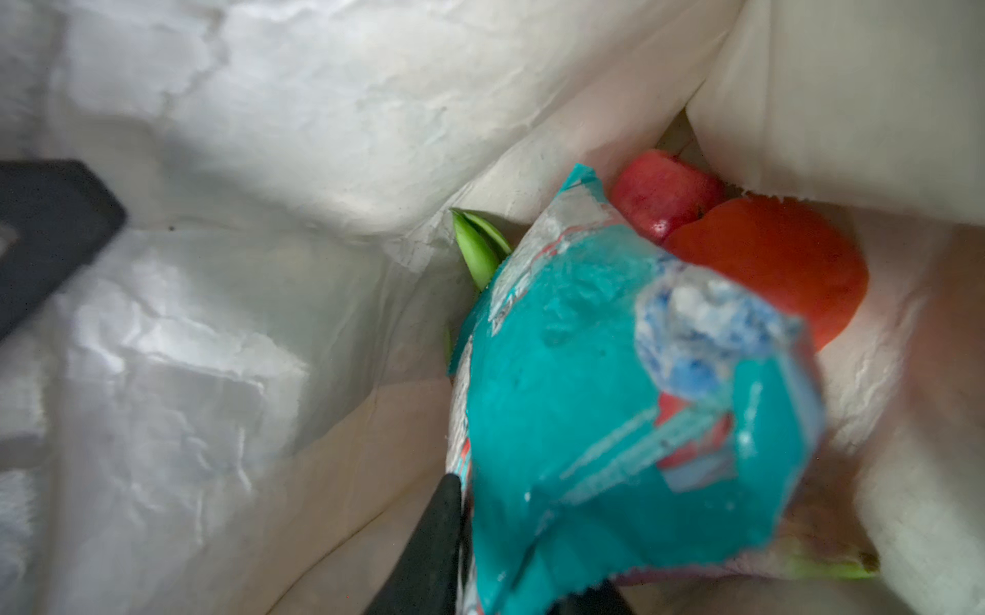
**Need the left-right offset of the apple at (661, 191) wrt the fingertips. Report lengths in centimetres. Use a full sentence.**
Compared with the fingertips, the apple at (661, 191) sits off to the side by 8 cm right.

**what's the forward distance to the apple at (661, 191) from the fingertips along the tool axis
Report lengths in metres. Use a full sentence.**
Projected onto the approach axis, the distance from the fingertips to the apple at (661, 191) comes to 0.10 m.

